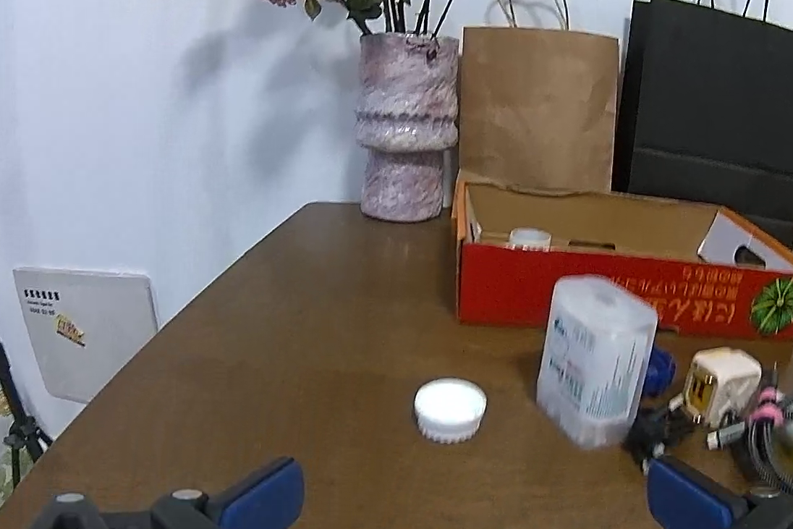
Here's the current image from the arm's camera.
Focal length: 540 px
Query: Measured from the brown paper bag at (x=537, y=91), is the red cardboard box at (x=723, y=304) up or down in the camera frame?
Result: down
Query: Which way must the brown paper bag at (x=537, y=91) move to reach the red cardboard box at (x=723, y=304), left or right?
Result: right
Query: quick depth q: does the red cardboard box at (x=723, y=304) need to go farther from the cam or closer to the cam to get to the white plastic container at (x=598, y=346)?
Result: closer
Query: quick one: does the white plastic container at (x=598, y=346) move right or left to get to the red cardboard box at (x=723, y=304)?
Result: right
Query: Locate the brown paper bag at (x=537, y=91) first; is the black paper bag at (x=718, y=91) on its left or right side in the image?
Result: right
